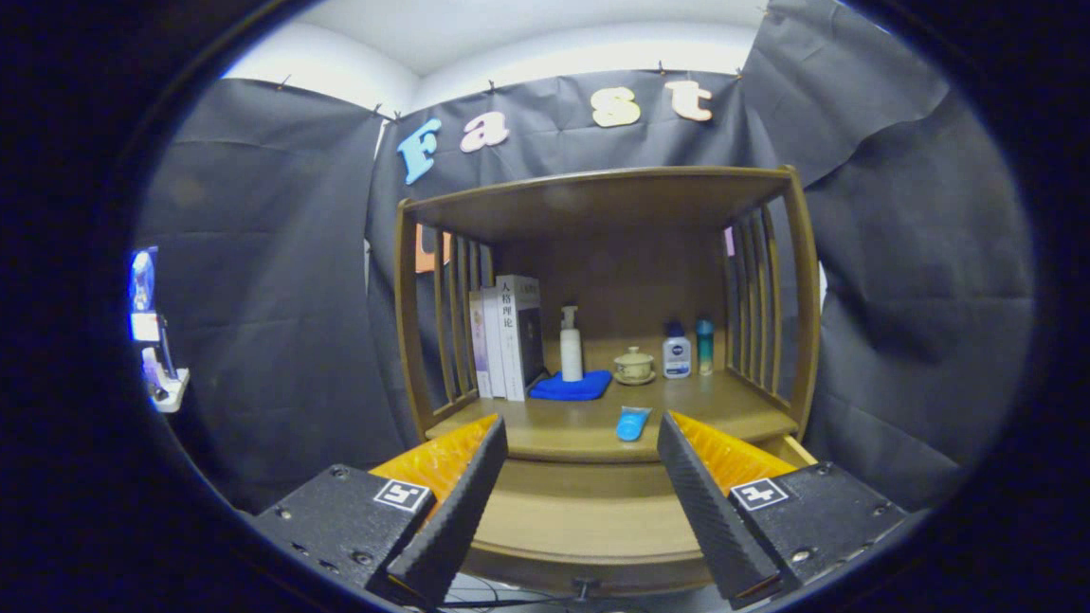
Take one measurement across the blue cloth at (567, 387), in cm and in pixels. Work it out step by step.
Actual span ≈ 15.7 cm
Opposite edges: (530, 390), (609, 384)
Span in pixels = sqrt((609 - 530)^2 + (390 - 384)^2) = 79 px
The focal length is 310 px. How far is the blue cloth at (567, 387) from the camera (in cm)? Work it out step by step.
Distance from the camera = focal length * actual span / span in pixels = 310 * 15.7 / 79 = 61.6 cm
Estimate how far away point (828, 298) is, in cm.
78.9
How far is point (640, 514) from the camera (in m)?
0.299
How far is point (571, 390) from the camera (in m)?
0.559
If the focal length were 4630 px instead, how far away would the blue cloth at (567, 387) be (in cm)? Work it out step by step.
Distance from the camera = focal length * actual span / span in pixels = 4630 * 15.7 / 79 = 920.1 cm
